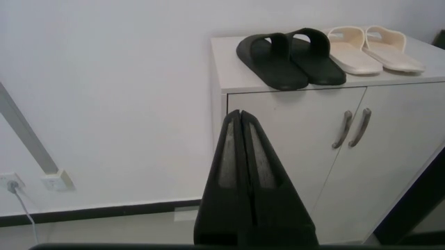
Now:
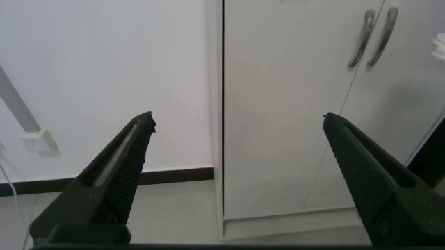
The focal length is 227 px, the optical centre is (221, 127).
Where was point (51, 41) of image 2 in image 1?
[71, 102]
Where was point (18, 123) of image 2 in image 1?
[38, 166]
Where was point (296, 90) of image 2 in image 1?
[288, 165]
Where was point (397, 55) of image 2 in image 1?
[373, 138]
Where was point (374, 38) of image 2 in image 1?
[353, 128]
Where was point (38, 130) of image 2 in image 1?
[56, 171]
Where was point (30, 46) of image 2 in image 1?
[53, 106]
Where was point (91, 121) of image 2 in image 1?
[104, 163]
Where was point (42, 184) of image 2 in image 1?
[58, 214]
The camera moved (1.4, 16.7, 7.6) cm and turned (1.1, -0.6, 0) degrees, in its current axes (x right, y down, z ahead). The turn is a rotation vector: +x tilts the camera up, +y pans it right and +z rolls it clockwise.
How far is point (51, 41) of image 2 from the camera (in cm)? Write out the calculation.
In image 1: (71, 102)
Lens distortion: small
Without the rotation = (71, 102) rotated by (-1.1, 0.6, 0) degrees = (75, 107)
Parallax in y = 107 - 41 = 66 px
Pixels from centre = 107 - 127 = -20 px
Depth = (focal length * move down - pixels from centre * move ahead) / parallax = (227 * 16.7 - (-20) * 7.6) / 66 = (3790.9 - (-152)) / 66 = 3942.9 / 66 = 59.7 cm
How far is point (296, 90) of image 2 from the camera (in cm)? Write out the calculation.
In image 1: (288, 165)
Lens distortion: small
Without the rotation = (288, 165) rotated by (-1.1, 0.6, 0) degrees = (291, 170)
Parallax in y = 170 - 90 = 80 px
Pixels from centre = 170 - 127 = 43 px
Depth = (focal length * move down - pixels from centre * move ahead) / parallax = (227 * 16.7 - 43 * 7.6) / 80 = (3790.9 - 326.8) / 80 = 3464.1 / 80 = 43.3 cm
